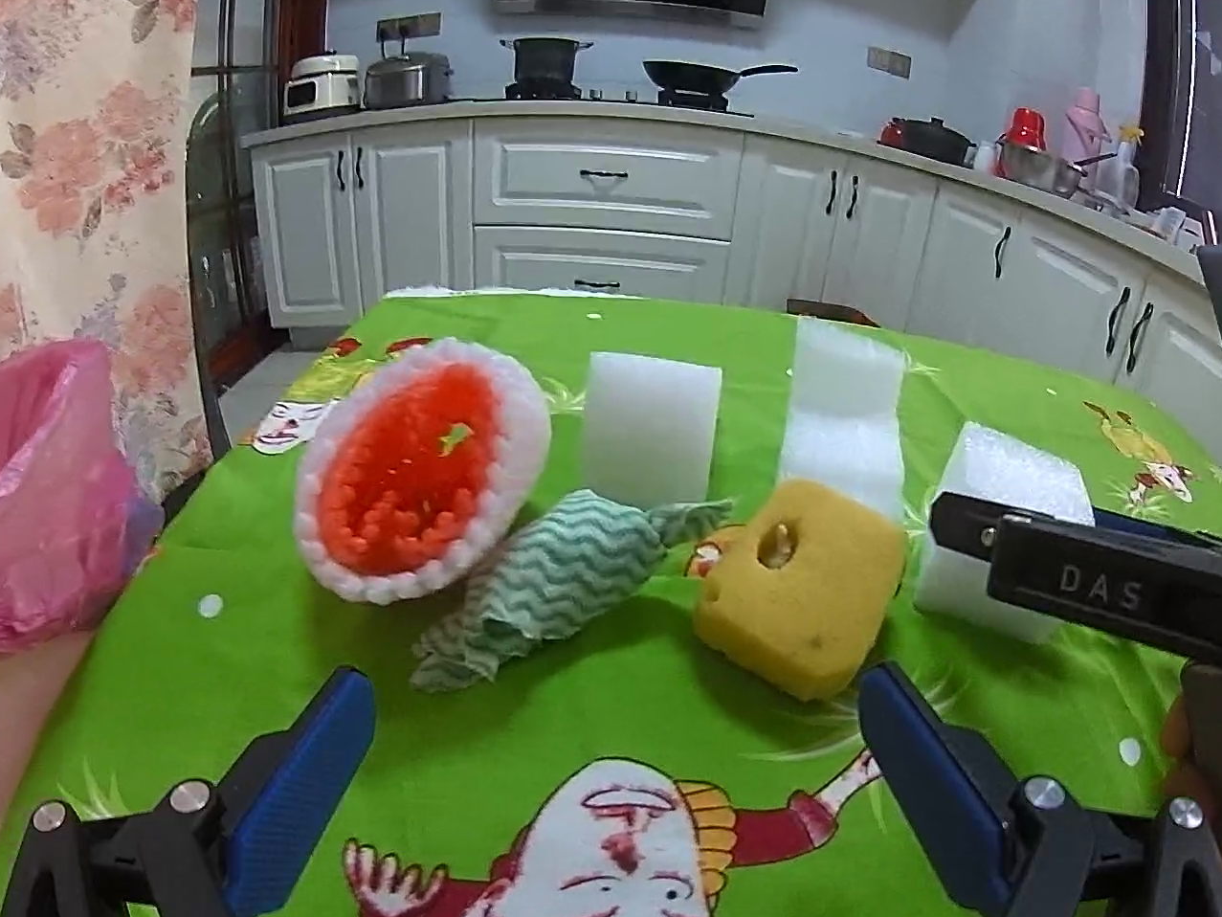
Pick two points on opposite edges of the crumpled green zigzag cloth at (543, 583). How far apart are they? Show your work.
Real size ≈ 9.1 cm
Edge pixels: (411, 678), (652, 507)
Size in the image = √((652 - 411)² + (678 - 507)²) = 296 px
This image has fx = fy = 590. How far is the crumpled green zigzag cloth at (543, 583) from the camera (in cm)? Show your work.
Depth = focal length × real size / size in the image = 590 × 9.1 / 296 = 18.1 cm
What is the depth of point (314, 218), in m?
1.48
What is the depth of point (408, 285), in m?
1.63
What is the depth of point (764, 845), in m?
0.13
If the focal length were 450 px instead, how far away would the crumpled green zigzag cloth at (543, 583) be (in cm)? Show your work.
Depth = focal length × real size / size in the image = 450 × 9.1 / 296 = 13.8 cm
